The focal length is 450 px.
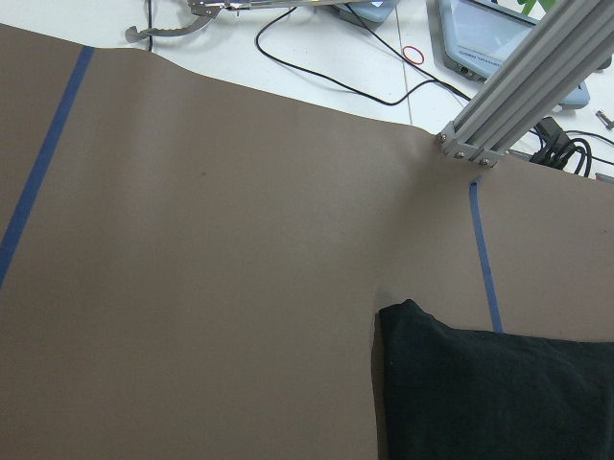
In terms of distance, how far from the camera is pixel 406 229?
16.71 inches

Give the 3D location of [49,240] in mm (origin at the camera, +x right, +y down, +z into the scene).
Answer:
(-183, 5, 316)

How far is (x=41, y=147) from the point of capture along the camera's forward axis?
0.348 metres

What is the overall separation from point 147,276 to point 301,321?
0.120 meters

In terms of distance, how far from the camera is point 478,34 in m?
0.808

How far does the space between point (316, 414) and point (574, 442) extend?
0.720 feet

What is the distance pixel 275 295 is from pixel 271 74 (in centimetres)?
38.9

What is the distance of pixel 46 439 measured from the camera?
0.261m

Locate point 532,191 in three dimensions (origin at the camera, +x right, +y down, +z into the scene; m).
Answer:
(0.258, -0.048, 0.511)

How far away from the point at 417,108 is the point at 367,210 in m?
0.340

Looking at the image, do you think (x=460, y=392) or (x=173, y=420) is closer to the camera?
(x=173, y=420)

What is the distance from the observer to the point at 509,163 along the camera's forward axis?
52.2 centimetres

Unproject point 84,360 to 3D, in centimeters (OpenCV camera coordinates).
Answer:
(-14.3, 8.3, 28.7)

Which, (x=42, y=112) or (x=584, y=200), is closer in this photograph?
(x=42, y=112)

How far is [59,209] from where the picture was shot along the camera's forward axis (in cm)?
32.9

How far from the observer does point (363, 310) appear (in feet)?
1.211

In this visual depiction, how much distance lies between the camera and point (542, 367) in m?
0.381

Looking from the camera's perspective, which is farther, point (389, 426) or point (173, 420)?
point (389, 426)

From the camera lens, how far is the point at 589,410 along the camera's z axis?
0.377m

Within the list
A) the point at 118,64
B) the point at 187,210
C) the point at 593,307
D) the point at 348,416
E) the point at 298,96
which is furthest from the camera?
the point at 298,96

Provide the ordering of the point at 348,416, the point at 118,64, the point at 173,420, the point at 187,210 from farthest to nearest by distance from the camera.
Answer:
the point at 118,64 > the point at 187,210 > the point at 348,416 > the point at 173,420

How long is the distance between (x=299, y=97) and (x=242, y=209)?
0.987ft

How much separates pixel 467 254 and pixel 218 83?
0.296 m
